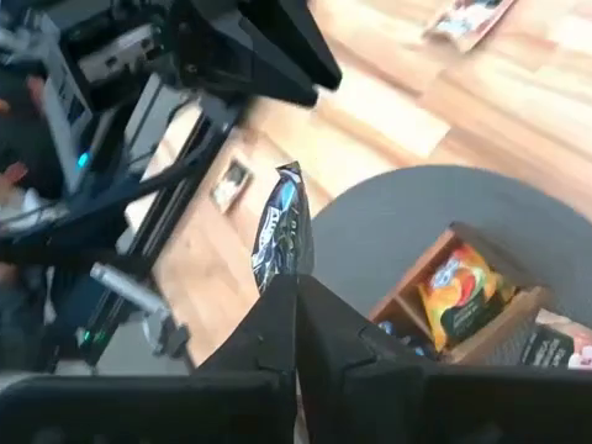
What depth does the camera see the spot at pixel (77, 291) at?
0.83 m.

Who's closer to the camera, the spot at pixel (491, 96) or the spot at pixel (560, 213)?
The spot at pixel (560, 213) is in front.

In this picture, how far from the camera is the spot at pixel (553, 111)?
Looks like 0.36 m.

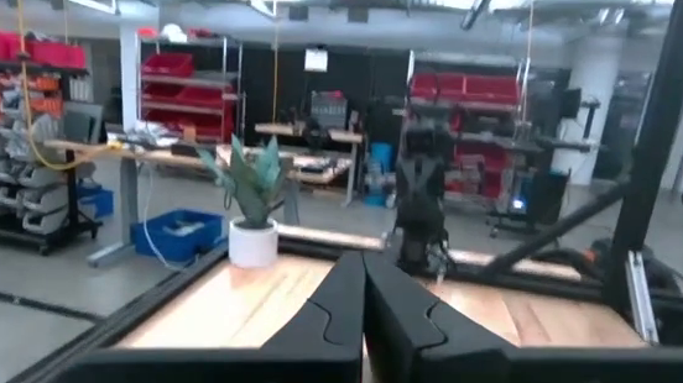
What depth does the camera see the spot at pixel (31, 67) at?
2.45 m.

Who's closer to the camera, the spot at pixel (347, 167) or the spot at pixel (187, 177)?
The spot at pixel (347, 167) is in front.

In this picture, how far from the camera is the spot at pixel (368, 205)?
Looks like 4.69 m.

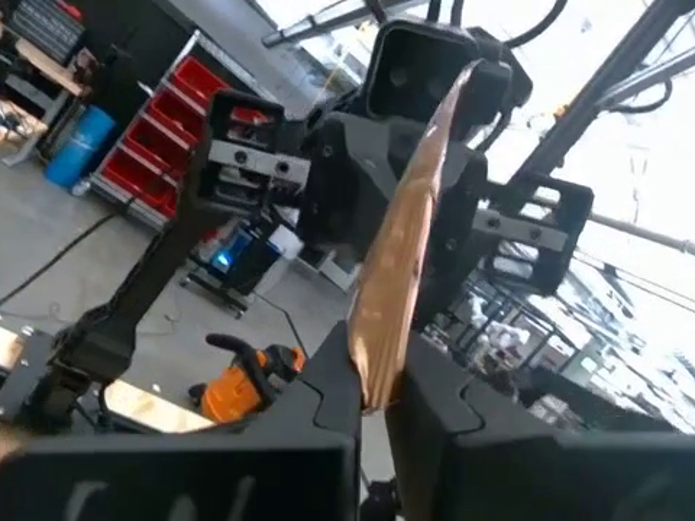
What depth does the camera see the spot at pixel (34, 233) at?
2.96 m.

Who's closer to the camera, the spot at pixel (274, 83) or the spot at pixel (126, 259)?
The spot at pixel (126, 259) is in front.

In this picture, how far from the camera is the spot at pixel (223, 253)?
Looks like 4.27 m.

